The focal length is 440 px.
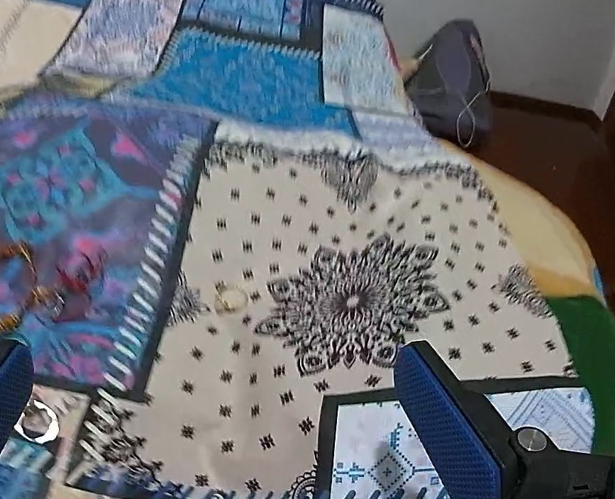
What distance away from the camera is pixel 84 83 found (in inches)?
16.08

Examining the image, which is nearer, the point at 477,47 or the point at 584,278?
the point at 584,278

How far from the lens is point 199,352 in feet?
0.747

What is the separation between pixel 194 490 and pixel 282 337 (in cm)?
9.0

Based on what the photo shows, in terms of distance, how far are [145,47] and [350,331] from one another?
0.536 metres

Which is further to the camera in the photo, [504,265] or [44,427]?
[504,265]

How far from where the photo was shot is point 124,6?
1.945 feet

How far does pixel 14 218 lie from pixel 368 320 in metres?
0.238

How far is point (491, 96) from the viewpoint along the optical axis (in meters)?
1.677

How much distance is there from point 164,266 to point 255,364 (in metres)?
0.089

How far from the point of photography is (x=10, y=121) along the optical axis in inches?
12.01

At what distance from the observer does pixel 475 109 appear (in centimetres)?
131.0

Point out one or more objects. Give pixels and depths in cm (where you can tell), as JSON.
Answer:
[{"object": "patchwork bedspread", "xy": [357, 210], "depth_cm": 30.4}, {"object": "silver ring", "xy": [37, 423]}, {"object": "thin gold ring", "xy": [230, 298]}]

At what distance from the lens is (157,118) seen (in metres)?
0.337

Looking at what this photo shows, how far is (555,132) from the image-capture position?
5.477 ft

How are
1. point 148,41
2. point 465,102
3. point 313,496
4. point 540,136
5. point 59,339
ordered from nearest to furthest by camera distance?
point 313,496 < point 59,339 < point 148,41 < point 465,102 < point 540,136

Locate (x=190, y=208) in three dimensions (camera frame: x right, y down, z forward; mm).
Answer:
(-76, -26, 277)

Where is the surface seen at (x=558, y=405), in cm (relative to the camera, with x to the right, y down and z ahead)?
(11.6, 6.9, 16.5)
